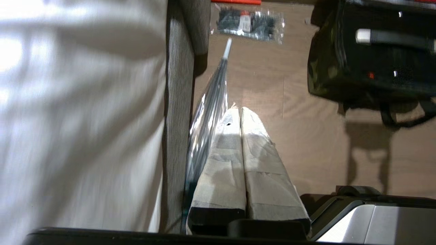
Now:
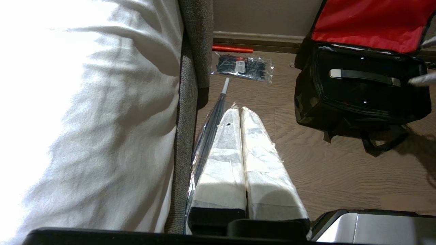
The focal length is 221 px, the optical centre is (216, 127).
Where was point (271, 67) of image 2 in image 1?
[283, 24]
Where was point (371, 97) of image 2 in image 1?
[403, 66]
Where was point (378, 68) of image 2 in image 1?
[419, 28]
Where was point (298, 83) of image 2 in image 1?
[314, 46]
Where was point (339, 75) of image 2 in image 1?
[368, 39]
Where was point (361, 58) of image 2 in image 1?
[399, 13]
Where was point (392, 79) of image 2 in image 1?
[434, 41]
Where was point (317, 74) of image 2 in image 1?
[340, 39]
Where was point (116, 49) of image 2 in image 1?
[24, 58]
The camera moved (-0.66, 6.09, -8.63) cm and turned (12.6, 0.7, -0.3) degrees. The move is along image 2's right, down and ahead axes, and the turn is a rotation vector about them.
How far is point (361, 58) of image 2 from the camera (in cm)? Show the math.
In image 1: (399, 13)
Lens distortion: too large to triangulate
Depth by eye ~ 67.5 cm
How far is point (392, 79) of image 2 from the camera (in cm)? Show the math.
In image 1: (434, 41)
Lens distortion: small
Without the rotation = (434, 41) rotated by (-12.6, -0.7, 0.3) degrees = (417, 95)
Parallax in x = 417 - 392 = 25 px
Pixels from centre = 417 - 216 = 201 px
Depth = (focal length * move right - pixels from centre * move ahead) / parallax = (221 * (-0.66) - 201 * (-8.63)) / 25 = (-145.86 - (-1734.63)) / 25 = 1588.77 / 25 = 63.6 cm
